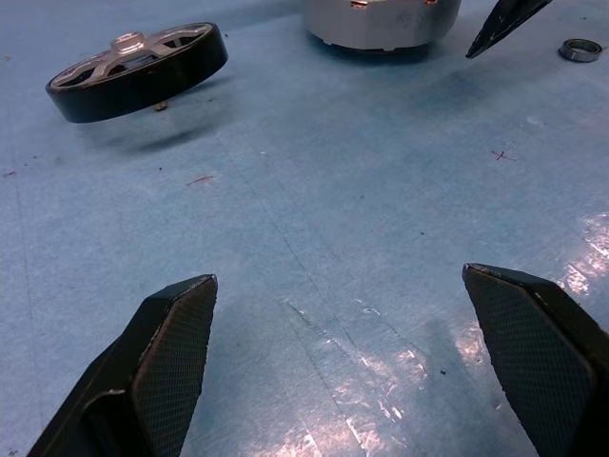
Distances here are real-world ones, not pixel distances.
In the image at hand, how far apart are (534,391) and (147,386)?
0.242 ft

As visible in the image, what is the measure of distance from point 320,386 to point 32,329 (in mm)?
93

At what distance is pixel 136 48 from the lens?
6.86 inches

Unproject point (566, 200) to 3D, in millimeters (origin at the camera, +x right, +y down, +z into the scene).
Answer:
(102, -11, 145)

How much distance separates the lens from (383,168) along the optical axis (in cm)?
16.0

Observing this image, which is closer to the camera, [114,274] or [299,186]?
[114,274]

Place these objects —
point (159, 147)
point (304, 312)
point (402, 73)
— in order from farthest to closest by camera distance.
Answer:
point (402, 73)
point (159, 147)
point (304, 312)

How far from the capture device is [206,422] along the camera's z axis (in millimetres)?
98

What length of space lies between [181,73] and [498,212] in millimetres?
140

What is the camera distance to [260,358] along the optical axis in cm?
10.9

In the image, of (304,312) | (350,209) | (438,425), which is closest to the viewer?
(438,425)

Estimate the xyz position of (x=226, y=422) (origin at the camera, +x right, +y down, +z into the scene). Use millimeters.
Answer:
(-21, 51, 98)

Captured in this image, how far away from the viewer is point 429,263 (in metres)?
0.129

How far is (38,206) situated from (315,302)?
0.406 feet

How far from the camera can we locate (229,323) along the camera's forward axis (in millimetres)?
117

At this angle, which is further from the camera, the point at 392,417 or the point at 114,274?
the point at 114,274

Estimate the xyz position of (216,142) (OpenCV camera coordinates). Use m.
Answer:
(-0.041, -0.041, 0.176)

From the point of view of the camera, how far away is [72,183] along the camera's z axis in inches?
6.39

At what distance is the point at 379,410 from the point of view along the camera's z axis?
98 millimetres

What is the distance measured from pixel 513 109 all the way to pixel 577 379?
15.8cm

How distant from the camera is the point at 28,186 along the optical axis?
0.534 feet

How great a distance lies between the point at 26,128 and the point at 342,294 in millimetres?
186

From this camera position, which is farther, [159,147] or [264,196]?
[159,147]
